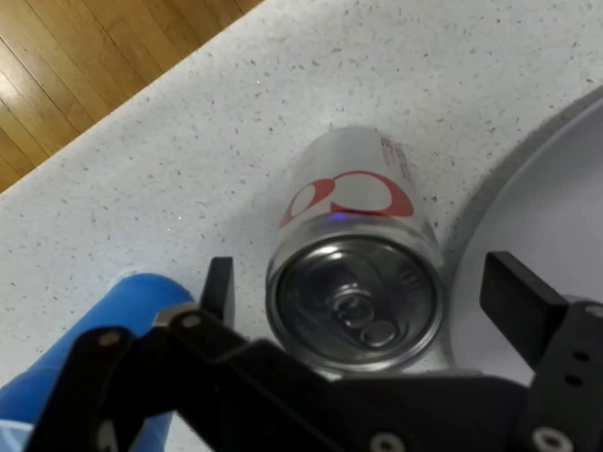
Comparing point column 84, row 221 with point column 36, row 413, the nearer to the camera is point column 36, row 413.
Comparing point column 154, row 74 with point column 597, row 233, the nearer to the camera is point column 597, row 233.
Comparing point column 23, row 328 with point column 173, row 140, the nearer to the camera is point column 173, row 140.
